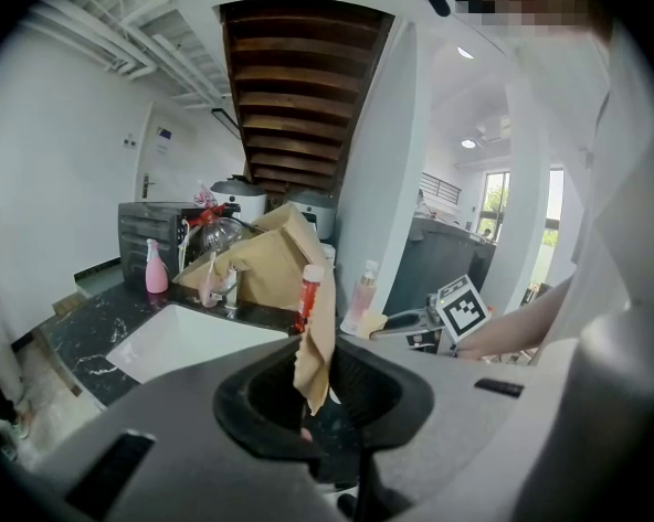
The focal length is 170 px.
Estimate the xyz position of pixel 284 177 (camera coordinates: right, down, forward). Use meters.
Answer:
(-0.656, -1.311, 2.375)

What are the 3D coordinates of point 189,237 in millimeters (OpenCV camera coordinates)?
(-660, -108, 656)

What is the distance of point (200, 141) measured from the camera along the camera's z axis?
2.136 meters

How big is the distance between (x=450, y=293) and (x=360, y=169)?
166.6 centimetres

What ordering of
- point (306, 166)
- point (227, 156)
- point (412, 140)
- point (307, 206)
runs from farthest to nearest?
1. point (227, 156)
2. point (306, 166)
3. point (307, 206)
4. point (412, 140)

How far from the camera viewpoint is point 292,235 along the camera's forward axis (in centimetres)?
47.0

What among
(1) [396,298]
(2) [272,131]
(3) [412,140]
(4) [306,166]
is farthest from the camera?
(4) [306,166]

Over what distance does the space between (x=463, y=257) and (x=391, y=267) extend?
1.854 feet

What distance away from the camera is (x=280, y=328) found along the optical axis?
0.516m

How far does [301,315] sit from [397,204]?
0.654 metres

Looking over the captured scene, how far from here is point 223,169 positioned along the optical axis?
3.100 metres

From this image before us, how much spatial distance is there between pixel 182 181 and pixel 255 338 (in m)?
3.195

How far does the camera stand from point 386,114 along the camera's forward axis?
96.3 centimetres

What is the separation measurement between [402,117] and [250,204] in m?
1.334

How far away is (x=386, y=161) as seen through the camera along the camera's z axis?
936 millimetres

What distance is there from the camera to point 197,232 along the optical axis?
0.700 m

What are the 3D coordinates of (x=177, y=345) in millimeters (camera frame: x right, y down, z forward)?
(-565, 332, 463)

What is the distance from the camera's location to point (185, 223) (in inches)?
24.88

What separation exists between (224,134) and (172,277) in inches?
143.22

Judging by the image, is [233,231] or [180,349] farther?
[233,231]

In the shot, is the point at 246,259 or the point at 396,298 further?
the point at 396,298

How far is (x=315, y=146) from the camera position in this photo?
186.0 centimetres
